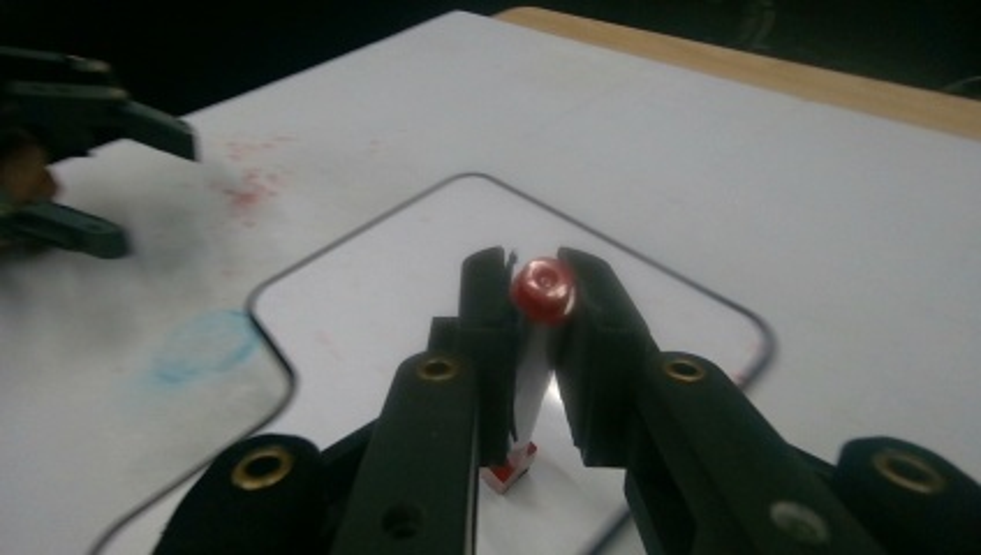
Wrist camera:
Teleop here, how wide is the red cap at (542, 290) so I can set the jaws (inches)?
0.4 in.
